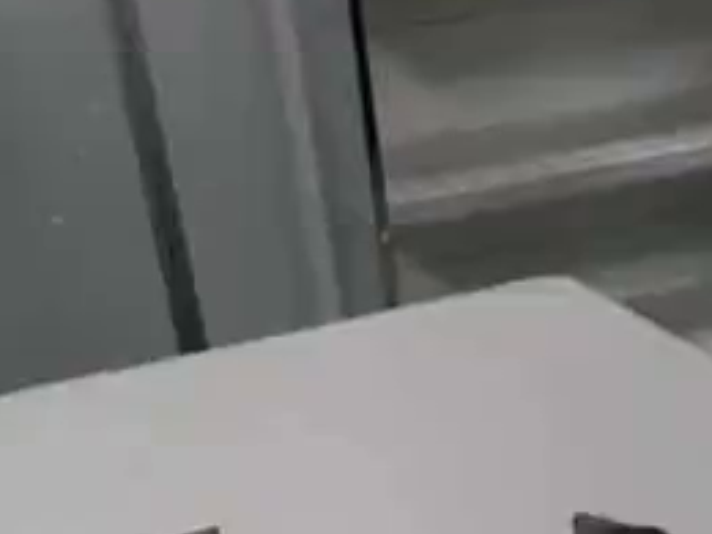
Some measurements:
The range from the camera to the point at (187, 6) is 1.83 m.
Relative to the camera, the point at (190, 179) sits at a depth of 1.89 m.
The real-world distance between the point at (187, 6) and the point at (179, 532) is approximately 1.54 m.
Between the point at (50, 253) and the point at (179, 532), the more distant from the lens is the point at (50, 253).
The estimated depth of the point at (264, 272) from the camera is 1.96 m.
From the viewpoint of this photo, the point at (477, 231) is 1.73 m away.
